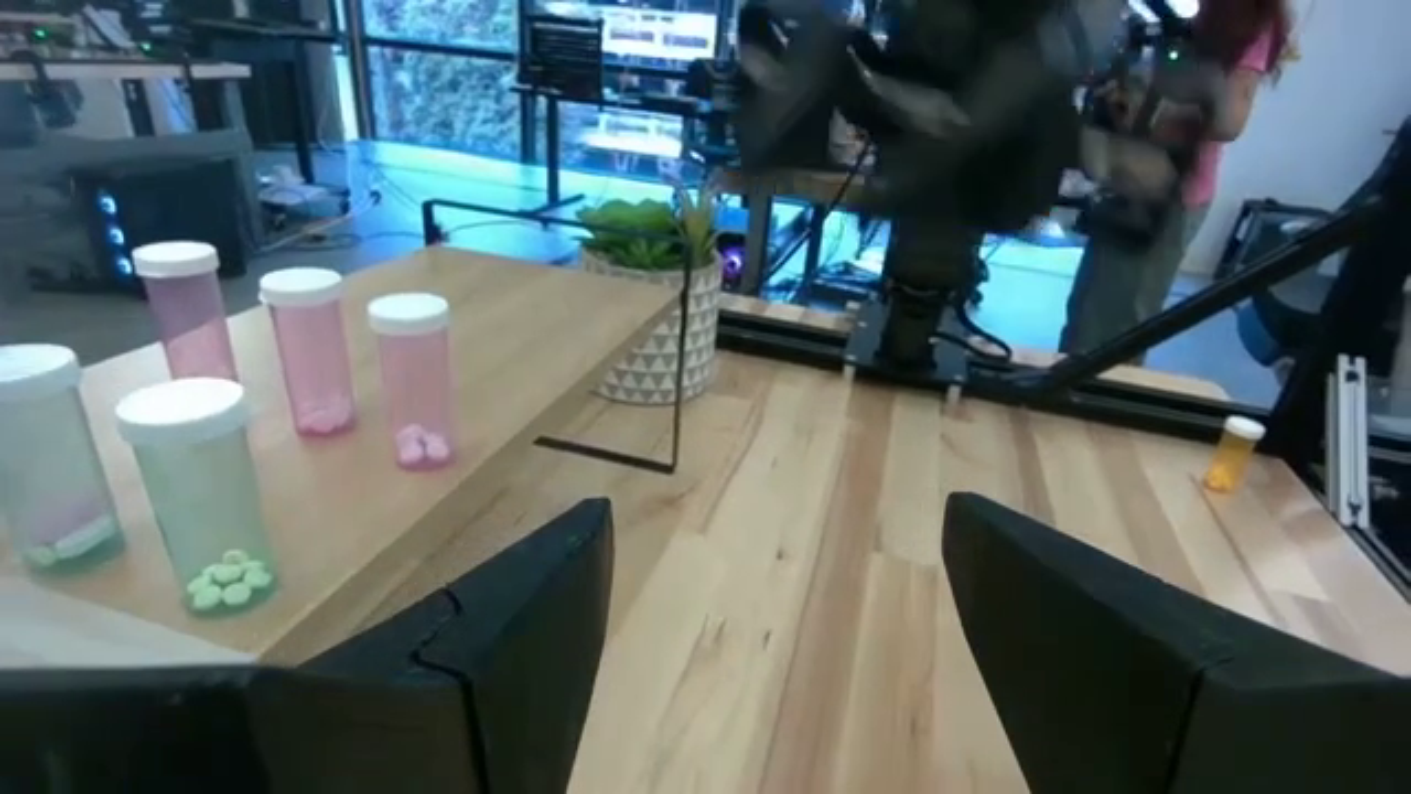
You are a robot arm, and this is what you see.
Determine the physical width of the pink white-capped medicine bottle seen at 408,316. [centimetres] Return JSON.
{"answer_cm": 2.3}
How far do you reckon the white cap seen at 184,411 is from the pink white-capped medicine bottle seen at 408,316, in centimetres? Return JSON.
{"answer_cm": 8.1}
